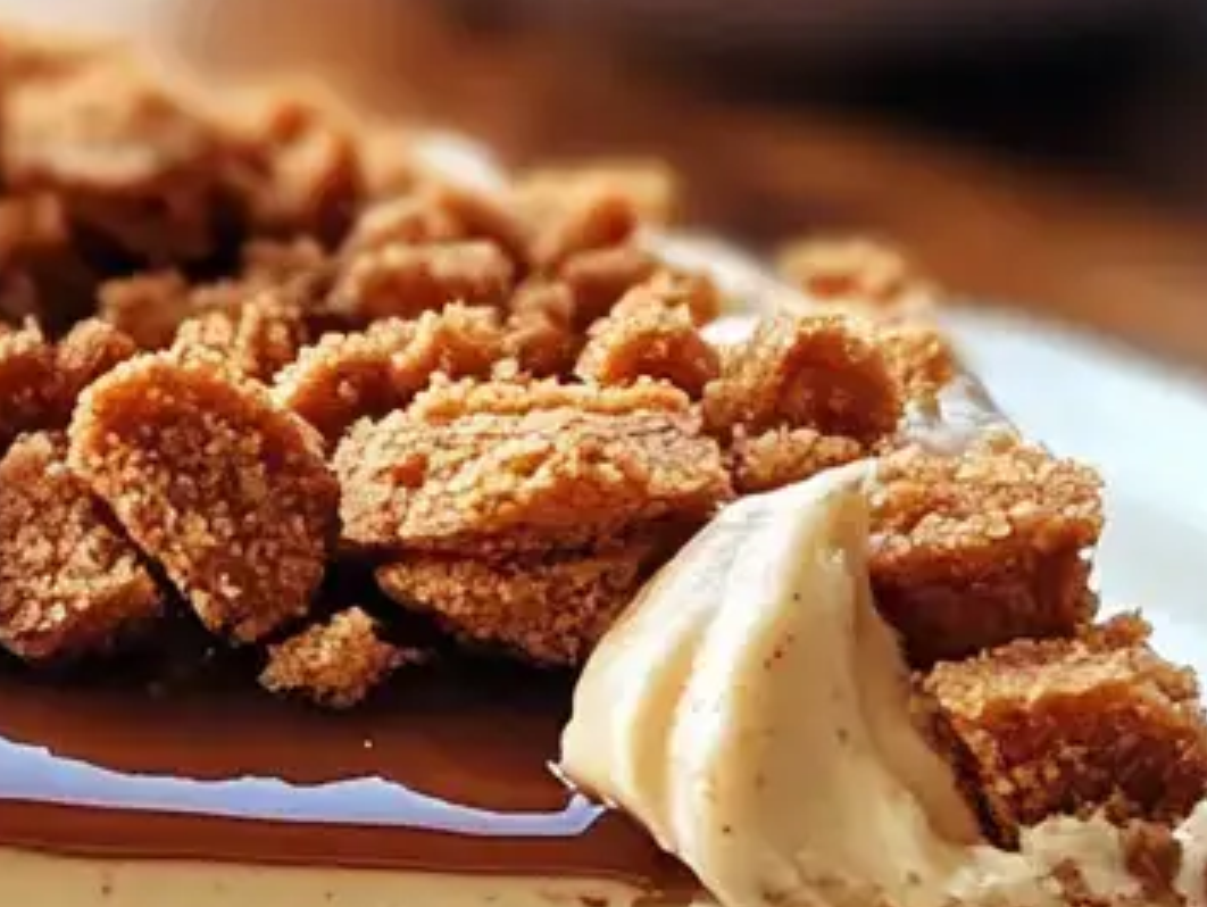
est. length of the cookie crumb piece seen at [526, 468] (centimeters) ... 2.1
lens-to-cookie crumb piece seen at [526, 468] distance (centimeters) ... 34.7
